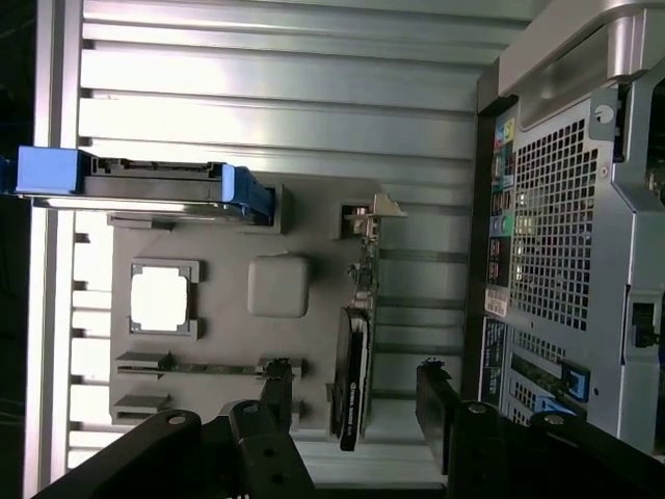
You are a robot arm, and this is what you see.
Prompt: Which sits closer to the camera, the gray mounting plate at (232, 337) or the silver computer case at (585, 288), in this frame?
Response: silver computer case

